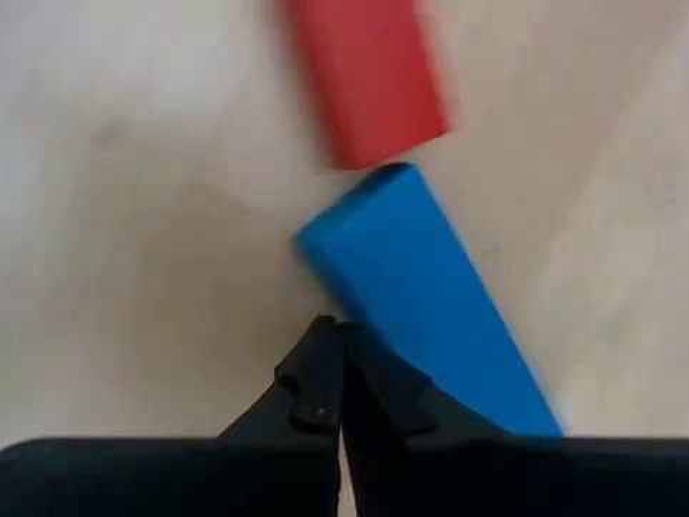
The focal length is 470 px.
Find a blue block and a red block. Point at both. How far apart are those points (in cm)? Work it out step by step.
Blue block: pixel (385, 252), depth ≈ 10.0 cm
Red block: pixel (362, 50), depth ≈ 8.8 cm
Gap in the image plane ≈ 3.8 cm
Depth gap = 10.0 - 8.8 = 1.2 cm
Total distance = sqrt(gap in the image plane^2 + depth gap^2) = sqrt(3.8^2 + 1.2^2) = 4.0 cm
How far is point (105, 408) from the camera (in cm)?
9.8
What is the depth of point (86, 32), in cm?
8.5
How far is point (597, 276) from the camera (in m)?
0.13
